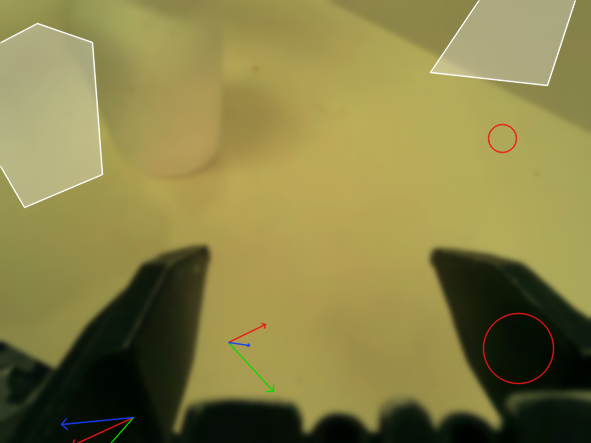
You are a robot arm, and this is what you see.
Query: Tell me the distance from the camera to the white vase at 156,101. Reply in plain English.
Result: From where the picture was taken, the white vase at 156,101 is about 7.3 inches away.
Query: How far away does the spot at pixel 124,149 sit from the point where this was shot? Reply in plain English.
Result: From where the picture was taken, the spot at pixel 124,149 is about 9.0 inches away.
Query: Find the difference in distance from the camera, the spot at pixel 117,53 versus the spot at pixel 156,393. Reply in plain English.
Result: The distance from the camera to the spot at pixel 117,53 minus the distance to the spot at pixel 156,393 comes out to 4.1 inches.
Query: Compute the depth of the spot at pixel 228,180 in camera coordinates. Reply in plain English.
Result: From the viewpoint of this photo, the spot at pixel 228,180 is 11.0 inches away.
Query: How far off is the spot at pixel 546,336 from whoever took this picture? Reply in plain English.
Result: The spot at pixel 546,336 is at a depth of 2.4 inches.
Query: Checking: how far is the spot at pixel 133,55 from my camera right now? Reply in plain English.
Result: Looking through the camera, the spot at pixel 133,55 is about 6.6 inches away.
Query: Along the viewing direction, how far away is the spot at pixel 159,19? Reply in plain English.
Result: The distance from the camera to the spot at pixel 159,19 comes out to 6.4 inches.
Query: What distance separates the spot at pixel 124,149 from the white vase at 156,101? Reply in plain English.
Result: The estimated distance from the white vase at 156,101 to the spot at pixel 124,149 is 2.3 inches.
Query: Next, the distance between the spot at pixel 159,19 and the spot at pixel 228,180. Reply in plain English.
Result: The estimated distance from the spot at pixel 228,180 to the spot at pixel 159,19 is 5.2 inches.
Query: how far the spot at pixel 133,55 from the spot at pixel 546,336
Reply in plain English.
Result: The spot at pixel 546,336 lies at a distance from the spot at pixel 133,55 of about 7.3 inches.
